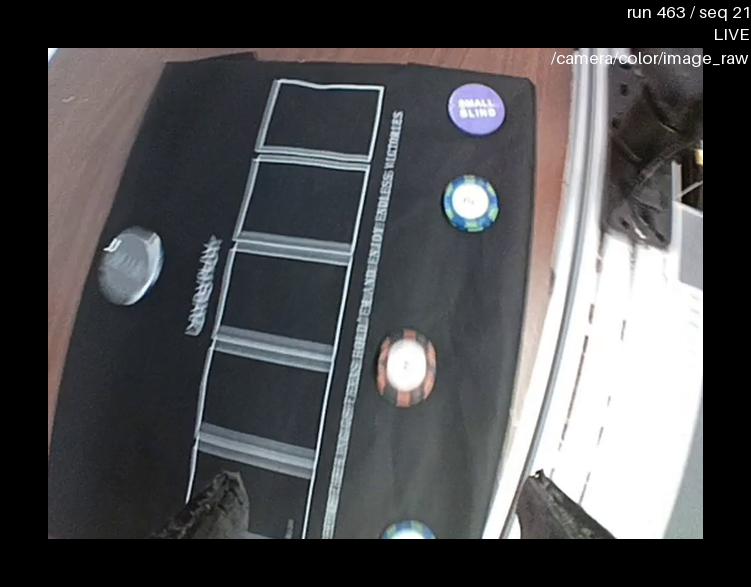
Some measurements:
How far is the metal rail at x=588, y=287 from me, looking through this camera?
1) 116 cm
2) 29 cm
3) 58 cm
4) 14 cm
2
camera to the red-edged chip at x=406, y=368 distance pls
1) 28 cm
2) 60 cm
1
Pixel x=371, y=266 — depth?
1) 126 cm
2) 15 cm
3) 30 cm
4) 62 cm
3
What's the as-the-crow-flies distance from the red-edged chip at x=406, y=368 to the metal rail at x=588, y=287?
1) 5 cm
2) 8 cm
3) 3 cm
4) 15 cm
4
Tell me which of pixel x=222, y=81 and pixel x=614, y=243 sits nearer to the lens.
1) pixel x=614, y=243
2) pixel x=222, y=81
1
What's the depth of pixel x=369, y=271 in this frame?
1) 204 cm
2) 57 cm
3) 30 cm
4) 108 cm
3
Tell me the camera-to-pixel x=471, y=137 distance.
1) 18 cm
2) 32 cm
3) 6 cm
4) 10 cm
2
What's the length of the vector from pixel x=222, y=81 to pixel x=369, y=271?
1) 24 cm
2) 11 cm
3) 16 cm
1
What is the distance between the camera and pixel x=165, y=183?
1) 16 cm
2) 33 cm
2
